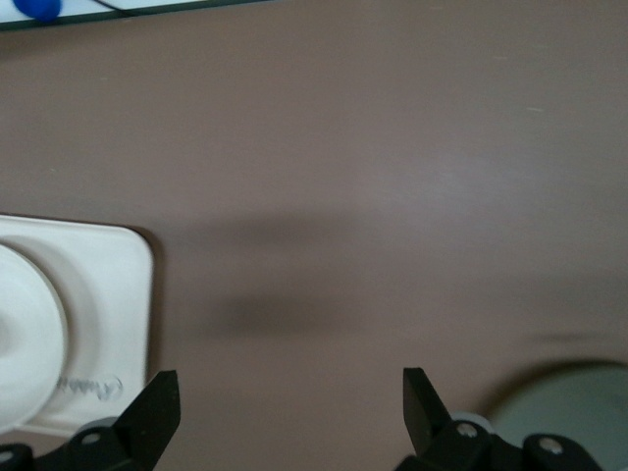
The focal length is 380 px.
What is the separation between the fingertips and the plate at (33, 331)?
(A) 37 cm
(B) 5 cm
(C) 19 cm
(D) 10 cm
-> A
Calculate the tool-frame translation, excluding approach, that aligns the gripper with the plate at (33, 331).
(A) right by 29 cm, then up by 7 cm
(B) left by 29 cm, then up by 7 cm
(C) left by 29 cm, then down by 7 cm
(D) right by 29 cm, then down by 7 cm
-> C
